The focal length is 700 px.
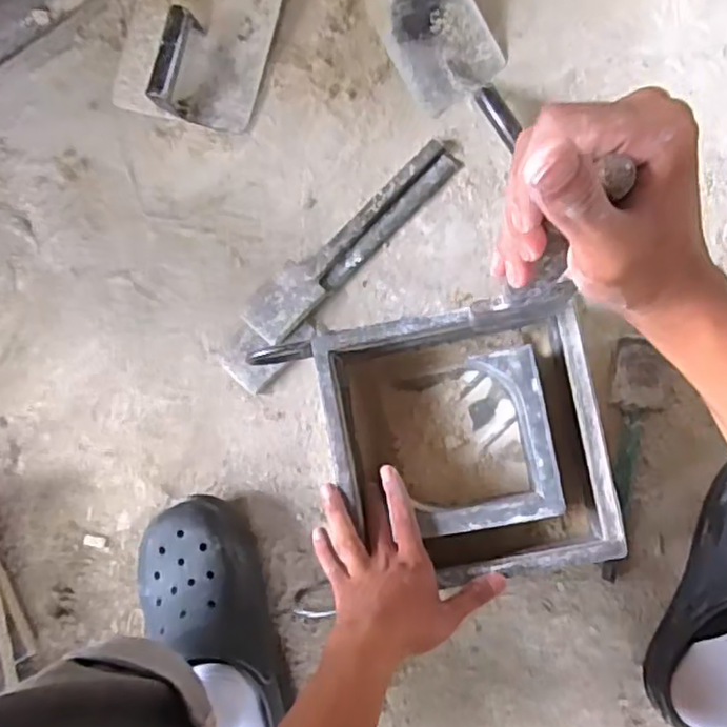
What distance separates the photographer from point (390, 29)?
76.0 cm

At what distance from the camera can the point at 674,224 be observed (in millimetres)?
260

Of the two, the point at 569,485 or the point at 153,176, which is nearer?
the point at 569,485

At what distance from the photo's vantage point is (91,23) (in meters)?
0.868

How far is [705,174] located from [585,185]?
0.591 m

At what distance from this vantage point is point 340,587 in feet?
1.865

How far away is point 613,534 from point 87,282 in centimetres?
62.0

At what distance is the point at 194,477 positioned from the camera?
29.38 inches

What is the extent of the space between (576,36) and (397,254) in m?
0.311

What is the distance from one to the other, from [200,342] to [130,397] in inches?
3.68

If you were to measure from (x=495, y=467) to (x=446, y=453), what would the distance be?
48mm

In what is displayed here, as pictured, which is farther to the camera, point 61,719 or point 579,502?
point 579,502

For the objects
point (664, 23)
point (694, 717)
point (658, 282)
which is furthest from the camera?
point (664, 23)

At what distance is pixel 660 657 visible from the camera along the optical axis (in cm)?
61.8

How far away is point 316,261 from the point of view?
75.2 centimetres

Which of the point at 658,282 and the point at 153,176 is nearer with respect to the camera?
the point at 658,282

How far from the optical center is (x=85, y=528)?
75.3 centimetres

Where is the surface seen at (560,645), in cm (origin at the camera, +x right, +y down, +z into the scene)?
(19.4, 27.8, 66.9)

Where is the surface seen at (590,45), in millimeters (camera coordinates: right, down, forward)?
(247, -344, 764)

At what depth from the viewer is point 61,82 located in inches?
34.79

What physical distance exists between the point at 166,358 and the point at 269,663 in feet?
1.100

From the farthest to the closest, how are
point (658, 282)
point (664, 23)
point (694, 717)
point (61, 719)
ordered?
point (664, 23) > point (694, 717) > point (61, 719) > point (658, 282)

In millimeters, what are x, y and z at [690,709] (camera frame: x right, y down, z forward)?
(281, 297, 573)
